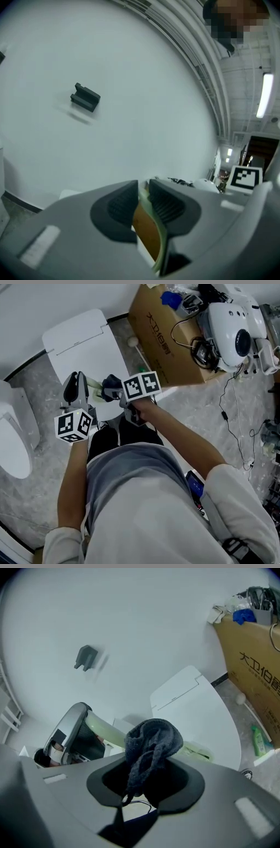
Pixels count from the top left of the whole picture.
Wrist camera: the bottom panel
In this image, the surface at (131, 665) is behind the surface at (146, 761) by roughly 20.9in.
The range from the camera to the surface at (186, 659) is 20.9in.
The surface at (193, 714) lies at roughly 14.1in from the camera.
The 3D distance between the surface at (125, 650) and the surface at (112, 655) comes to 4.2in.
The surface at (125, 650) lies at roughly 20.5in from the camera.
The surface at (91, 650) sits 19.3in from the camera.
